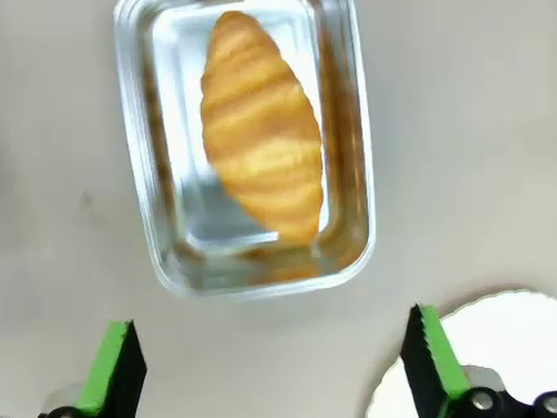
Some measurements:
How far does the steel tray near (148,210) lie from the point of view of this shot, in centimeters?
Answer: About 24.8 cm.
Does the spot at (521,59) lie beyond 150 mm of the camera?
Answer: Yes.
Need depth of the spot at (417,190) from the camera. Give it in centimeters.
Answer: About 32.2 cm.
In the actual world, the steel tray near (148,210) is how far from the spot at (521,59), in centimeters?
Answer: About 28.5 cm.
